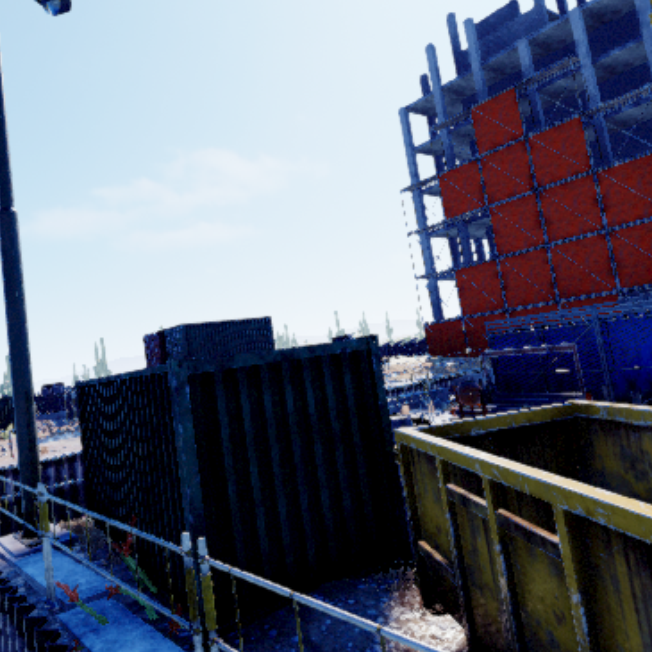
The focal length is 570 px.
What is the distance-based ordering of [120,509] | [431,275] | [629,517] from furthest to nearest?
[431,275] → [120,509] → [629,517]

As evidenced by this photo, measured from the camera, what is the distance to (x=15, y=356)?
30.9 feet

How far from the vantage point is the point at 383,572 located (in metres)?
6.38

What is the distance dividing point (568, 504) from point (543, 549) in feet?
1.58

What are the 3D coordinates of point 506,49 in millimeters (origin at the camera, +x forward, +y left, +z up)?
(44598, -13877, 21673)

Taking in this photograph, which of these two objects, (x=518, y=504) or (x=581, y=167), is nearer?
(x=518, y=504)

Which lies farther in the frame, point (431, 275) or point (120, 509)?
point (431, 275)

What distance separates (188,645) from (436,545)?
99.6 inches

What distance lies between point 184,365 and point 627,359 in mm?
11583

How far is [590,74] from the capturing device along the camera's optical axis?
40.0 metres

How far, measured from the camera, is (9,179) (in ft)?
31.7

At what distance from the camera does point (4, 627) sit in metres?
7.54

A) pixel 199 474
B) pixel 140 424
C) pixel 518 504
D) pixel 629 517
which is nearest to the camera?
pixel 629 517

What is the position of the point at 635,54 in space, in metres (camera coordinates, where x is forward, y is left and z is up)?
(39.70, -20.81, 18.58)

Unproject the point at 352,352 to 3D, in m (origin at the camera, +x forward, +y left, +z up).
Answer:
(6.59, -0.28, -0.28)

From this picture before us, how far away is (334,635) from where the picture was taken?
202 inches

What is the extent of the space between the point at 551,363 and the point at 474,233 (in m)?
40.2

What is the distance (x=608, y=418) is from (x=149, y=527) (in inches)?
195

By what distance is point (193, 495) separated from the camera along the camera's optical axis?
209 inches

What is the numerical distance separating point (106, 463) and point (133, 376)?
263cm

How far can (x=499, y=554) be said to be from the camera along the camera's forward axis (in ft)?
12.4

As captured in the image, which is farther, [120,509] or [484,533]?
[120,509]

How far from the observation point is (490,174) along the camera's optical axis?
44129mm
